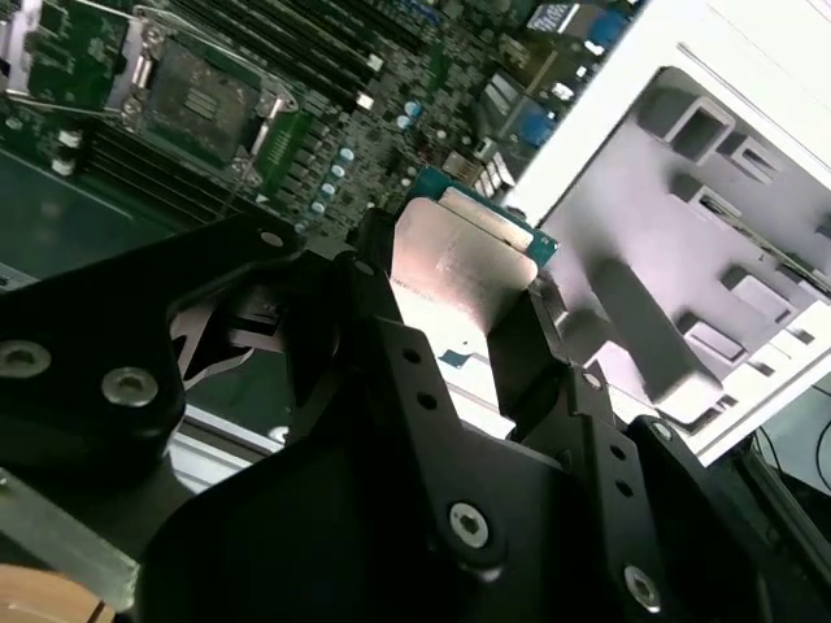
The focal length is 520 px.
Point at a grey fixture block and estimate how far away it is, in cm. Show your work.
Pixel: (684, 120)
Endpoints: (653, 97), (720, 144)
Apparent span = √((720 − 653)² + (144 − 97)²) = 82 px
Physical span ≈ 5.1 cm
Depth = focal length × physical span ÷ apparent span = 520 × 5.1 ÷ 82 = 32.3 cm
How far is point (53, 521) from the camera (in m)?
0.06
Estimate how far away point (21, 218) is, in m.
0.29
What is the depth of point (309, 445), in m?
0.07
